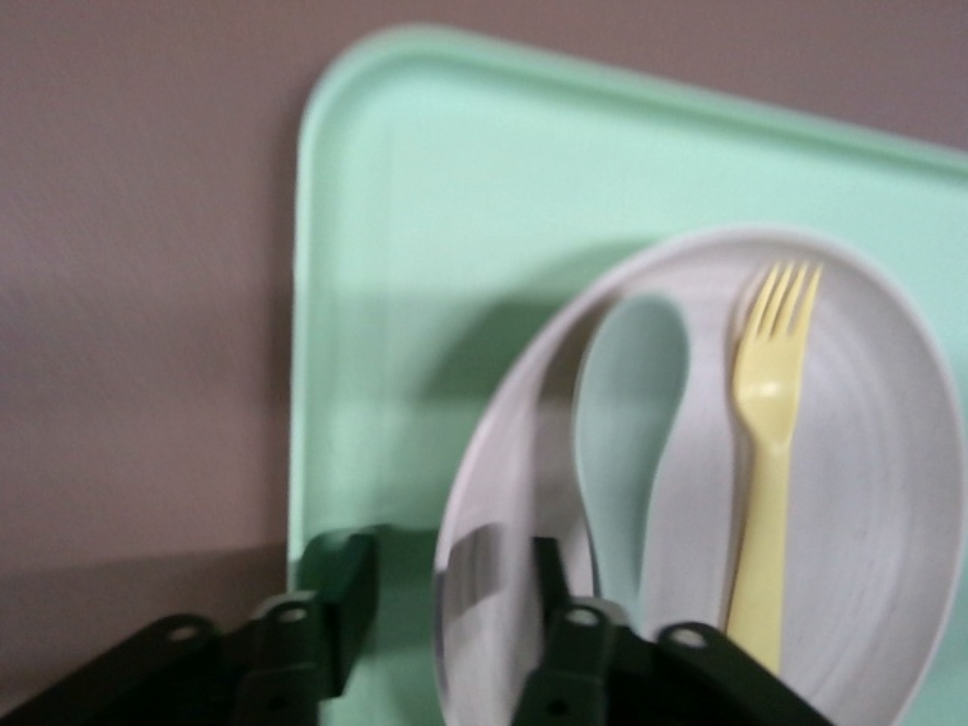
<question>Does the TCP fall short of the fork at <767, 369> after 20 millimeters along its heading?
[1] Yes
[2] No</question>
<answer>[1]</answer>
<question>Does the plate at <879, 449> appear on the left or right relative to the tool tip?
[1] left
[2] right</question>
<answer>[2]</answer>
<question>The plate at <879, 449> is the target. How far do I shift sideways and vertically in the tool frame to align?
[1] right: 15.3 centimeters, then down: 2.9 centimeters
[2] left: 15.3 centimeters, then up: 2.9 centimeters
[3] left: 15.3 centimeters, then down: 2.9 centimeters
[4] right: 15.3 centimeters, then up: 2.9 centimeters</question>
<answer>[4]</answer>
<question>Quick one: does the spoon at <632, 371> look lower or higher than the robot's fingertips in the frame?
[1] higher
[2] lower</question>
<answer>[1]</answer>
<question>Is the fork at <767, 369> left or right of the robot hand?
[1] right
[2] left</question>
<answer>[1]</answer>
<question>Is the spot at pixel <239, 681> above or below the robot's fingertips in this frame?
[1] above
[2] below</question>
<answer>[2]</answer>
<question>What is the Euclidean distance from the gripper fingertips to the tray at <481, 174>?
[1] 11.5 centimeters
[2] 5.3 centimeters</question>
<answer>[1]</answer>
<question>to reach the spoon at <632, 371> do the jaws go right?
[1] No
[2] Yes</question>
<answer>[2]</answer>
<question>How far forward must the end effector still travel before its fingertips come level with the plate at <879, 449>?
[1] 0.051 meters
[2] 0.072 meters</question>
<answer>[1]</answer>
